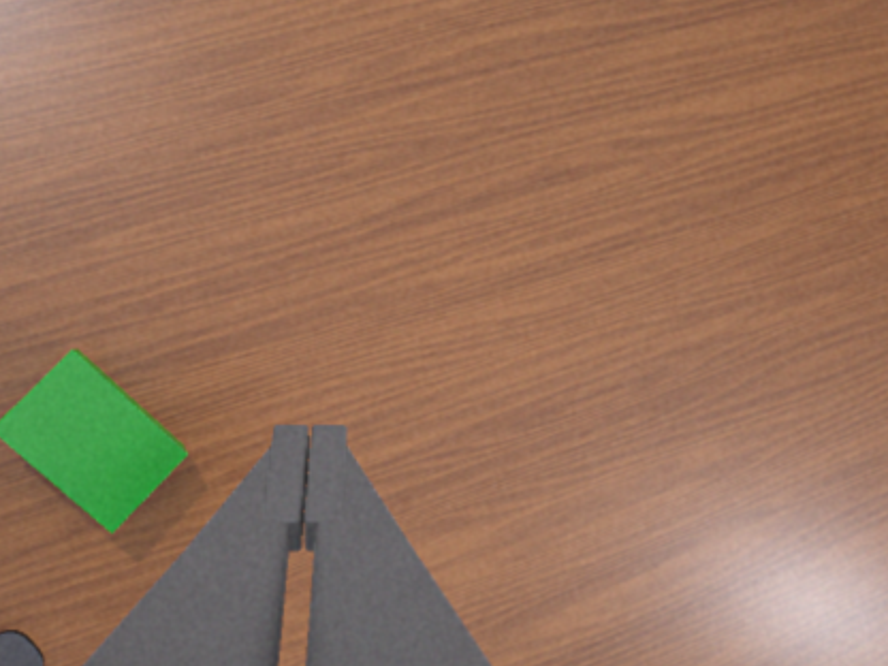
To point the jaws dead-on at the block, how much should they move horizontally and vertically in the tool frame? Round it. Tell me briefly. Shift 6 cm left and 3 cm down.
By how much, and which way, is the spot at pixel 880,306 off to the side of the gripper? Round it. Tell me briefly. Estimate: 21 cm right.
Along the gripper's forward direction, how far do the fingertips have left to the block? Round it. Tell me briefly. Looks like 4 cm.
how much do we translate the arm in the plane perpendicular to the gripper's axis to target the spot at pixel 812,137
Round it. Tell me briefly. That's 18 cm right and 2 cm up.
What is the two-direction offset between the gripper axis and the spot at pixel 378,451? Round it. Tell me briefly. Translate 2 cm right and 6 cm down.
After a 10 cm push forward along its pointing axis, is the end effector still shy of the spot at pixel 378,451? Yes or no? No
